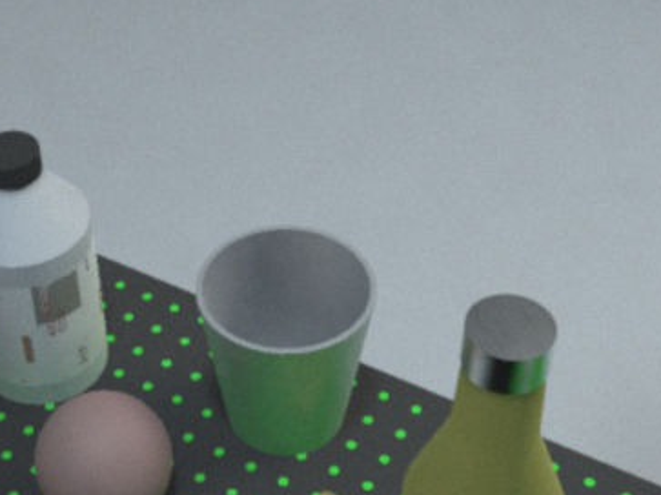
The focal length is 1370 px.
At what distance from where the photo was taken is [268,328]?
0.727 m

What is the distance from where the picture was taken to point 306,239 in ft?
2.280

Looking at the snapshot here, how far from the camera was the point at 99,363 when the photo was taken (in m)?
0.735

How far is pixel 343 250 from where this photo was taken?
0.687 m

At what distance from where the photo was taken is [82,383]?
0.727 meters

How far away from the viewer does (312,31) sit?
8.481 ft
